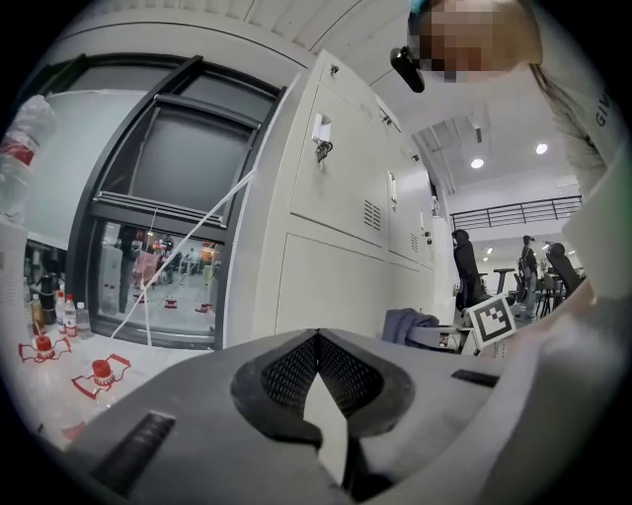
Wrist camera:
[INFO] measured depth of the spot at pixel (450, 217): 495.8 cm
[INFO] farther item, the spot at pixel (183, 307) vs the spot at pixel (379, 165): the spot at pixel (183, 307)
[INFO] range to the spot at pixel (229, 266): 75.0 cm
